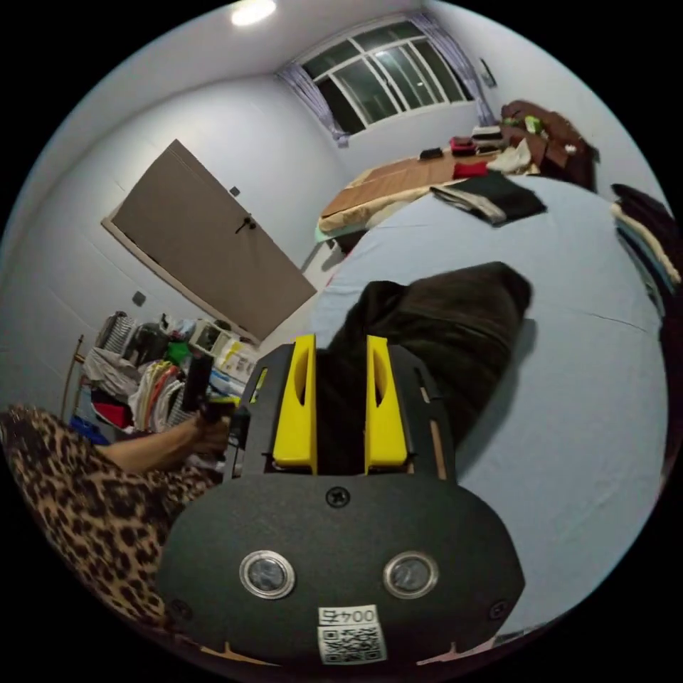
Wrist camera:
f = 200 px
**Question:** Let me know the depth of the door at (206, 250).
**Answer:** 4.6ft.

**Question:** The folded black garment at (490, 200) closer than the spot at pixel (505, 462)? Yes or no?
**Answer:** No.

